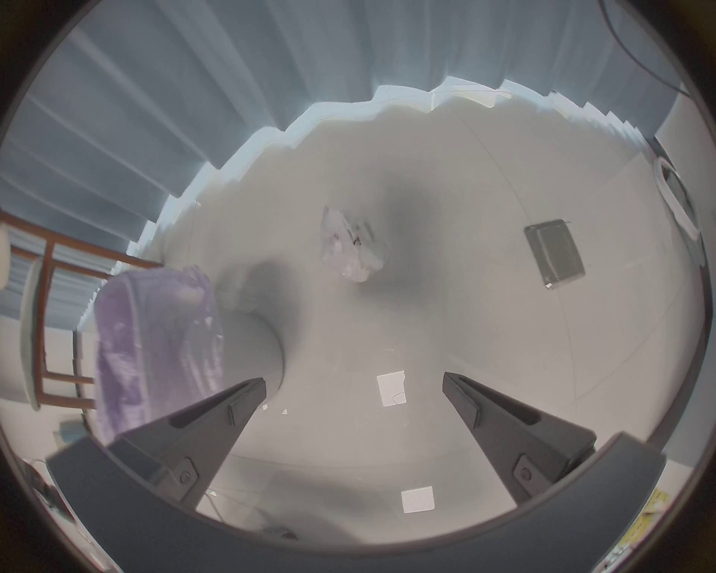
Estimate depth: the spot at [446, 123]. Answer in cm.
33.1 cm
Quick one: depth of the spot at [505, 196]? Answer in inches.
11.0 in
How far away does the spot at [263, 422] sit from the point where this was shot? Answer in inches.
11.7 in
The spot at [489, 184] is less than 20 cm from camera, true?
no
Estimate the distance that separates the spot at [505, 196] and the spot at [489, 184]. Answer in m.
0.037 m
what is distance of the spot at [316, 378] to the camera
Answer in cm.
29.4 cm
